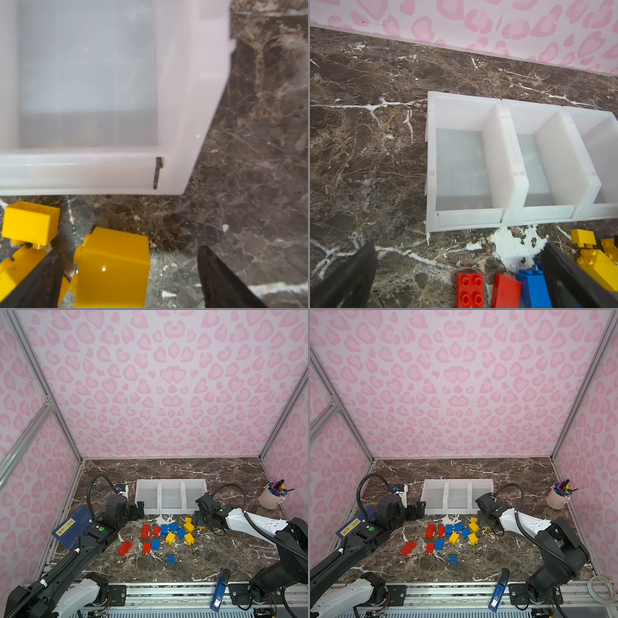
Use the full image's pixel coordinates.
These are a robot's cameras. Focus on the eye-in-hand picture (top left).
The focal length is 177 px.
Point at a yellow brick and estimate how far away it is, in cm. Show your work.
Location: (113, 270)
Edge pixels: (79, 267), (148, 276)
Size in the image = √((148 − 79)² + (276 − 267)²) = 70 px
Physical size ≈ 3.8 cm
Depth = focal length × physical size ÷ size in the image = 177 × 3.8 ÷ 70 = 9.6 cm
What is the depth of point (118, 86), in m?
0.123
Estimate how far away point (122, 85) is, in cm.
12.3
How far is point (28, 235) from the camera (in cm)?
11.6
